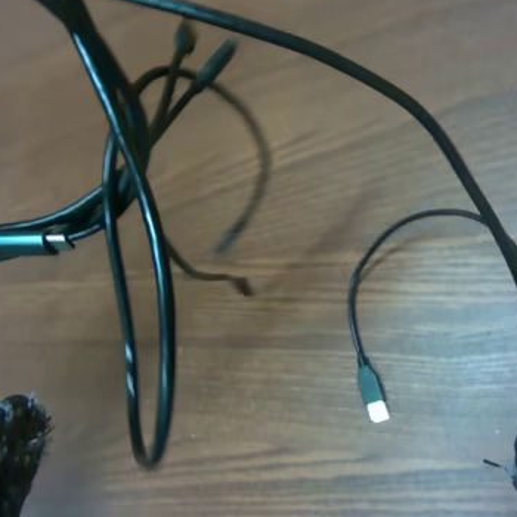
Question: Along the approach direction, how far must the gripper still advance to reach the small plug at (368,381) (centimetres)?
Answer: 22.7

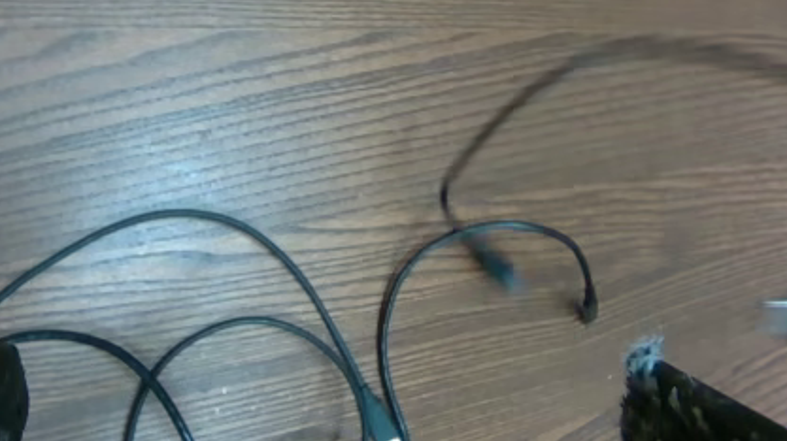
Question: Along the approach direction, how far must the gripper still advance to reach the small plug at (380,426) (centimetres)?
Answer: 18.9

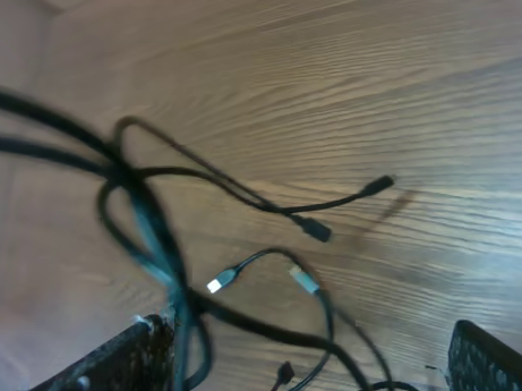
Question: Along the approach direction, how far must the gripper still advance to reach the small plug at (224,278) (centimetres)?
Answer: 29.2

